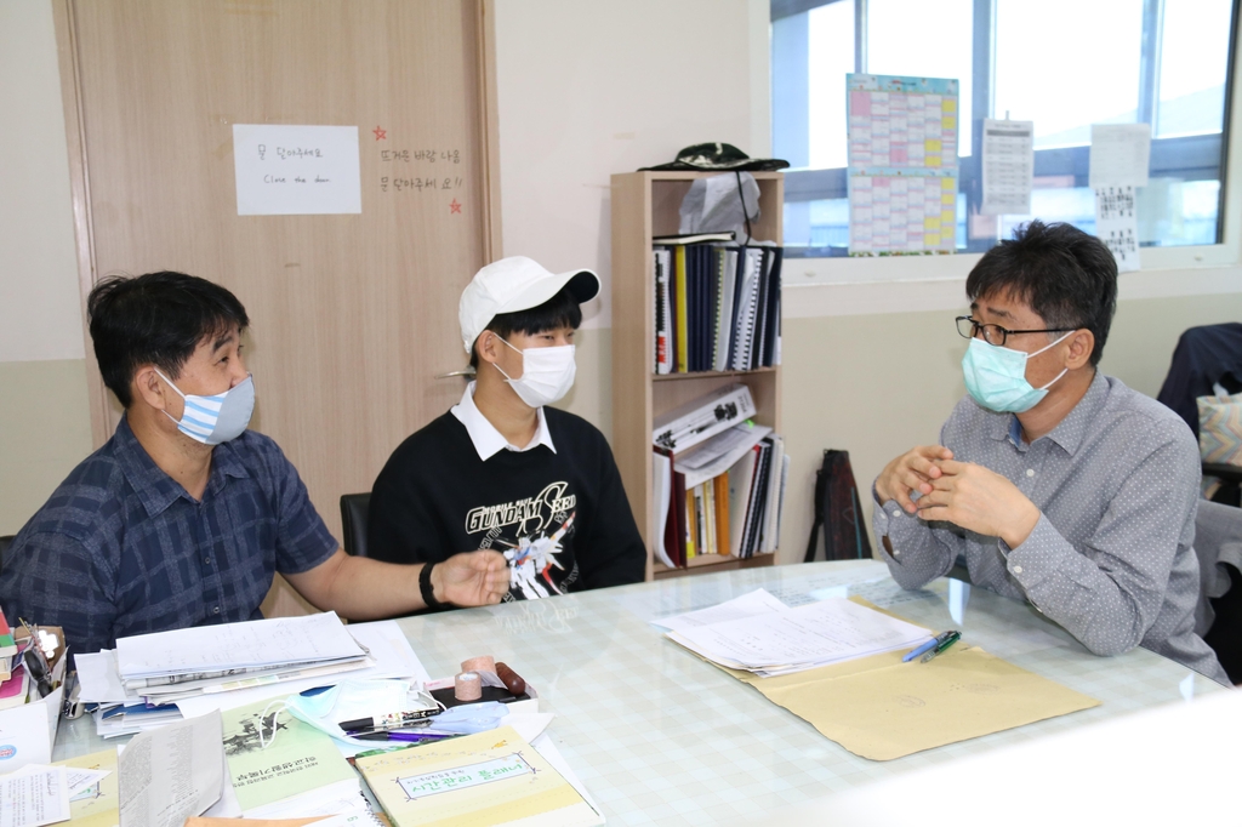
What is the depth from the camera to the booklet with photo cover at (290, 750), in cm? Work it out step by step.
Edges: (233, 789), (350, 763)
True size across the view ~ 13.0 cm
Apparent size = sqrt((350 - 233)**2 + (789 - 763)**2) = 120 px
Focal length ~ 980 px
Distance from the camera = focal length * true size / apparent size = 980 * 13.0 / 120 = 106.2 cm
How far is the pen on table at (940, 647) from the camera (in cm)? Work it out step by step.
Edges: (921, 661), (959, 631)
True size across the view ~ 7.0 cm
Apparent size = sqrt((959 - 921)**2 + (661 - 631)**2) = 48 px
Distance from the camera = focal length * true size / apparent size = 980 * 7.0 / 48 = 142.9 cm
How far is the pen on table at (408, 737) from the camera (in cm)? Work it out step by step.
Edges: (354, 734), (440, 739)
True size across the view ~ 9.9 cm
Apparent size = sqrt((440 - 354)**2 + (739 - 734)**2) = 86 px
Distance from the camera = focal length * true size / apparent size = 980 * 9.9 / 86 = 112.8 cm
